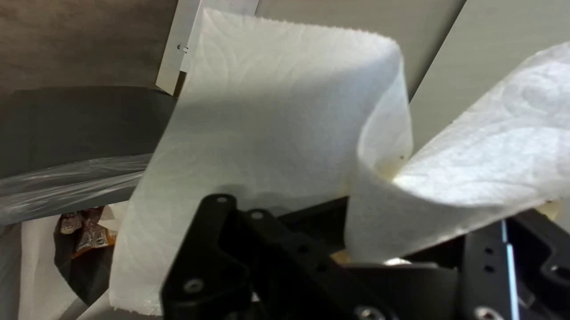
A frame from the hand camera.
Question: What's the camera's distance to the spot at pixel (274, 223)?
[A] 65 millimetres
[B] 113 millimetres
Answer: B

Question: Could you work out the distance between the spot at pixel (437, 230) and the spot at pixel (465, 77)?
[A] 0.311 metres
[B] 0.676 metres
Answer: A

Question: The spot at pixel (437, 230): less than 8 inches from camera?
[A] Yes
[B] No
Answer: A

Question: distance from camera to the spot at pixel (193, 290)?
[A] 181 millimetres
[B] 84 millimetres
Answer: B

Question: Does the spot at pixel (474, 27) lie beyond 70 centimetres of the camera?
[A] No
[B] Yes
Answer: A

